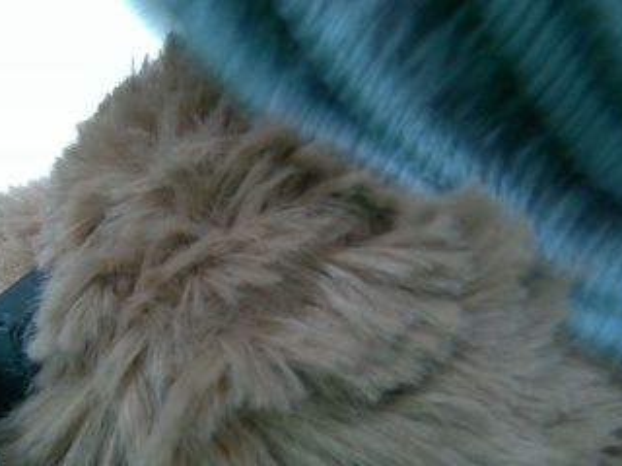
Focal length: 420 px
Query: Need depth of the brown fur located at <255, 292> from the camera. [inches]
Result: Roughly 2.0 in
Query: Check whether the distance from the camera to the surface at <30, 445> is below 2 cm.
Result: No
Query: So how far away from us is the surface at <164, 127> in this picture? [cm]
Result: Roughly 5.9 cm
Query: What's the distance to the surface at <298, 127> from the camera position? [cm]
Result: Roughly 5.8 cm
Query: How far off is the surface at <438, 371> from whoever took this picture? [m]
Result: Roughly 0.049 m
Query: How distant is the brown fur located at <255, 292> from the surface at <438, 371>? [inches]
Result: Roughly 0.9 in
